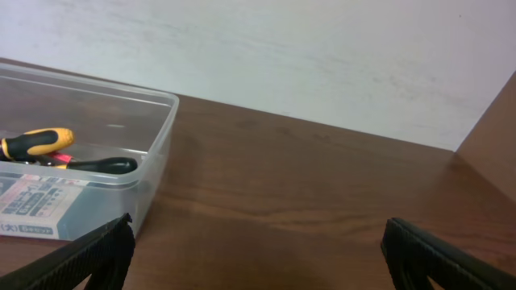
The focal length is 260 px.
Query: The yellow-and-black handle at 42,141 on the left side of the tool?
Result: Yes
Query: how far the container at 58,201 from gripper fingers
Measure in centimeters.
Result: Something like 26.1 centimeters.
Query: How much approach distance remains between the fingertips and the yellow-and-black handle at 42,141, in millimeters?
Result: Approx. 204 millimeters.
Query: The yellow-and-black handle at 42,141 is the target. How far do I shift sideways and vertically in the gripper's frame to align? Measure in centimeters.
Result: Shift 25.2 centimeters left and 5.2 centimeters down.
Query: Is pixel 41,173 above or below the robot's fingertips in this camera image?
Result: In the camera image, pixel 41,173 is above the robot's fingertips.
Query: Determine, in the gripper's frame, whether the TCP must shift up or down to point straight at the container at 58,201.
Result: Move down.
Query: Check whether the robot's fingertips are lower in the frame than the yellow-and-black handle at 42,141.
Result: Yes.
